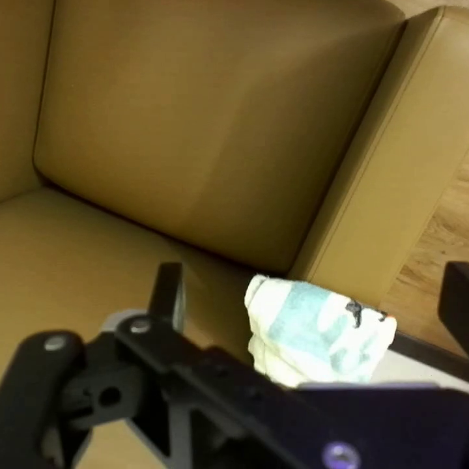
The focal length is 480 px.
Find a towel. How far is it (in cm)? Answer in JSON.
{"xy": [323, 336], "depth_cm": 59.7}
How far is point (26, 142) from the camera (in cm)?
87.4
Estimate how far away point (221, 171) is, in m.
0.817
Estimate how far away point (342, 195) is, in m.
0.578
